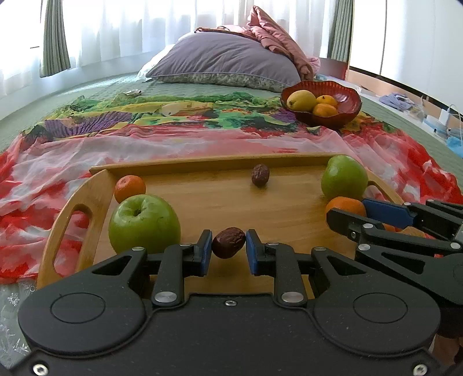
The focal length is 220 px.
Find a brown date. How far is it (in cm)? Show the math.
Location: (229, 242)
Edge pixels: (215, 255), (241, 229)
Size in pixels = √((241 − 215)² + (255 − 229)²) = 37 px
Actual size ≈ 2.5 cm
Depth = focal length × actual size ÷ size in pixels = 220 × 2.5 ÷ 37 = 14.9 cm
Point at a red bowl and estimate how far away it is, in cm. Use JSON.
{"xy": [347, 101], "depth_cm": 48.1}
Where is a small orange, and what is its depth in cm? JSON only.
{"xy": [129, 189], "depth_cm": 20.2}
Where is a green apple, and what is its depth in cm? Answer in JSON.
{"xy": [343, 177], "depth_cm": 20.8}
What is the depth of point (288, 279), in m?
0.071
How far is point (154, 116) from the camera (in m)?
0.451
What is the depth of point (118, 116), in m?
0.445
